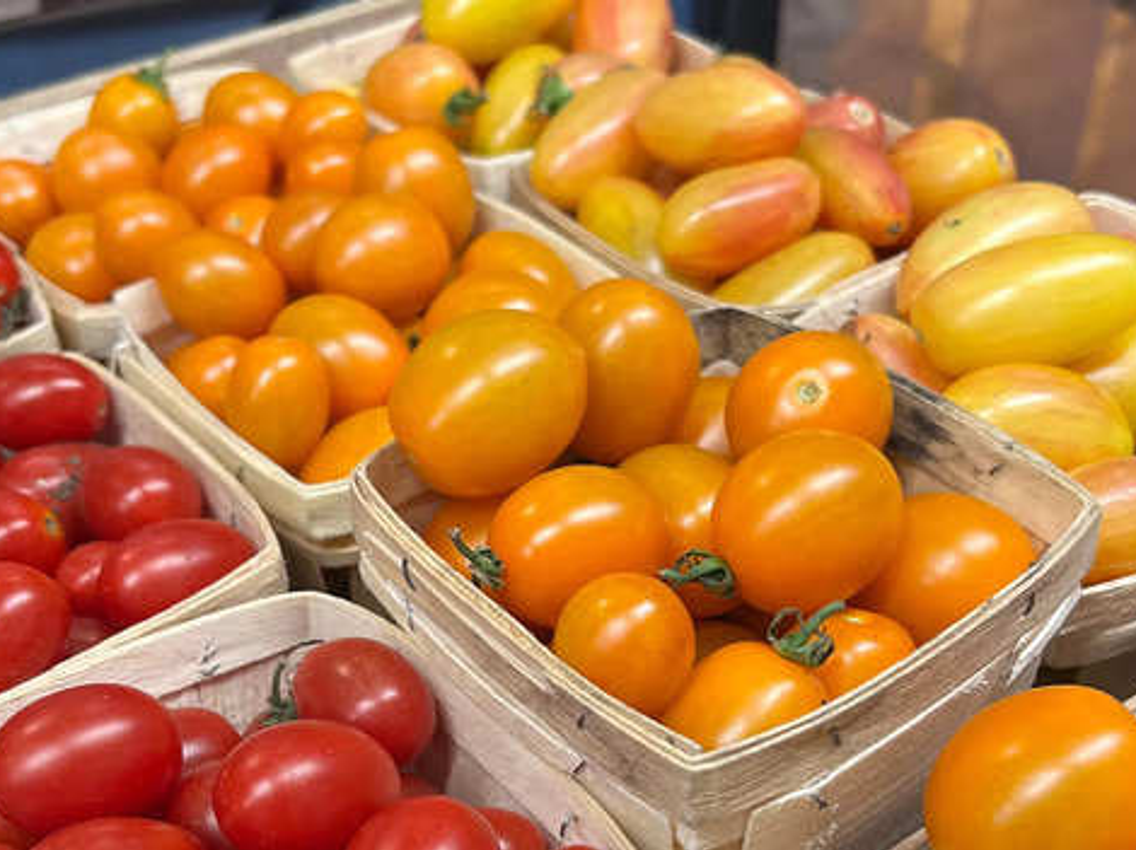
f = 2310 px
[request] How far does the round orange tomato located at (1045, 793) sit from the wooden berry basket located at (796, 766) in cm?
[reply] About 4.6 cm.
[request] I'd like the distance from the camera to the wooden berry basket located at (796, 766). I need it in cm.
[reply] Maybe 40.4 cm.
[request] Determine whether point (259, 433) or the round orange tomato located at (1045, 793) is closer to the camera.
[reply] The round orange tomato located at (1045, 793) is nearer the lens.
[request] Quick one: depth of point (247, 452) in cm?
[reply] The camera is 51.5 cm from point (247, 452).
[request] Compute the depth of point (1035, 730) in camera coordinates. I need it in cm.
[reply] That's 38.5 cm.
[request] So how far away from us is point (622, 687) in this picture in cm?
[reply] Looks like 41.1 cm.
